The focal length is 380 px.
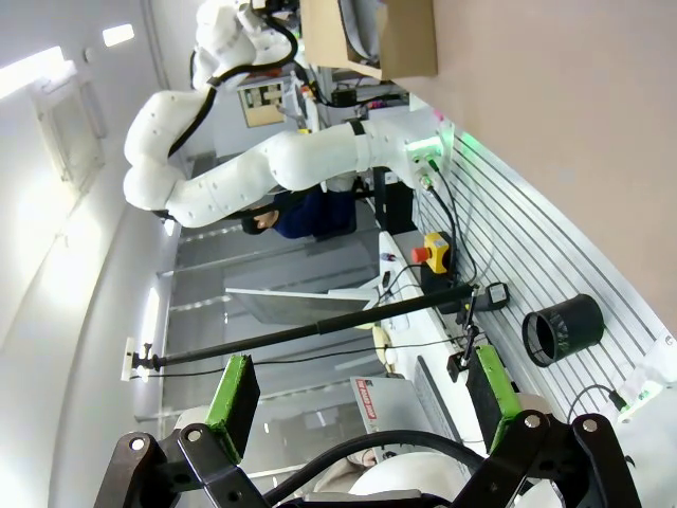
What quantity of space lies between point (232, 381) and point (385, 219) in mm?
2272

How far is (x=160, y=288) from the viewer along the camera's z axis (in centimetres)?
358.5

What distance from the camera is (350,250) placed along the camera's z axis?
14.356 feet

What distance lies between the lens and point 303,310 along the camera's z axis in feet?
3.310

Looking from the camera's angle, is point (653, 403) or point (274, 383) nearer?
point (653, 403)

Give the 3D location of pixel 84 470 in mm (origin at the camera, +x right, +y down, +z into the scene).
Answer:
(-1499, 1229, 1673)

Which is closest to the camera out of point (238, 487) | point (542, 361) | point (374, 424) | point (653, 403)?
point (238, 487)

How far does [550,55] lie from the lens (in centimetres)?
27.1

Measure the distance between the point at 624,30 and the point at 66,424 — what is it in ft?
8.398

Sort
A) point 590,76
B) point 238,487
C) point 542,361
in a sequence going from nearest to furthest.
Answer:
point 238,487, point 590,76, point 542,361

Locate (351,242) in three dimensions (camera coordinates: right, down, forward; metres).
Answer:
(0.157, -0.222, 4.455)

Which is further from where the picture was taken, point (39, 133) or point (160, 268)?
point (160, 268)

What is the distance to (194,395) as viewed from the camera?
292.7 centimetres

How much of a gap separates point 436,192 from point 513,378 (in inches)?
17.75

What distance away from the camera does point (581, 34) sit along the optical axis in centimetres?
22.6

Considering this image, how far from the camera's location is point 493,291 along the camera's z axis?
71.8 cm

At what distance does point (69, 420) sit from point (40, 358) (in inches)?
16.17

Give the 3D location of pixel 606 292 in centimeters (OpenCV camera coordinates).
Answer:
(36.5, 4.1, 43.3)

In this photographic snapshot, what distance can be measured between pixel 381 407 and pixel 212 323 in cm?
289.3

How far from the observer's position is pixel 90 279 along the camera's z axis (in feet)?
7.699

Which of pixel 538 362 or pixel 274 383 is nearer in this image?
pixel 538 362

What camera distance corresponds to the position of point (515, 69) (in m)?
0.327

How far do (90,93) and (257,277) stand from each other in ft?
8.311
